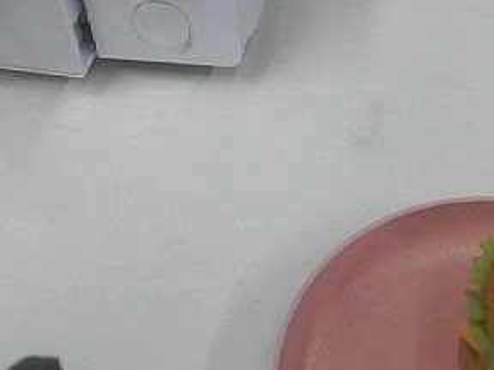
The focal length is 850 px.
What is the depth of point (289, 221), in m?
0.471
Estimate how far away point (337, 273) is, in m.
0.415
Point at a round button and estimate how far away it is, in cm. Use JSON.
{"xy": [162, 24], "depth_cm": 52.0}
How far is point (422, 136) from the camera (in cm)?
51.4
